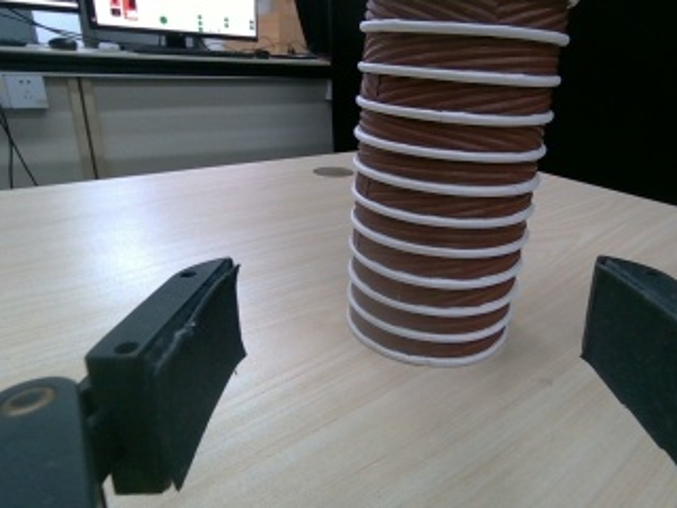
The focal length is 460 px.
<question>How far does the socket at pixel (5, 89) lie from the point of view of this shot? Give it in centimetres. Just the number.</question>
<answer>127.2</answer>
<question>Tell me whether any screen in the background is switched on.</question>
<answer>Yes, one is on.</answer>
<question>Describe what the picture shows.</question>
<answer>A brown ribbed cylinder wrapped with white rings stands on a light wooden table between two black gripper fingers, with a desk and a lit monitor behind it.</answer>
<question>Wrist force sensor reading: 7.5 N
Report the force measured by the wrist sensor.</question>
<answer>The wrist sensor measures a force of 7.5 N.</answer>
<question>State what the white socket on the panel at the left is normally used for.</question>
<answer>Plugging in electrical devices.</answer>
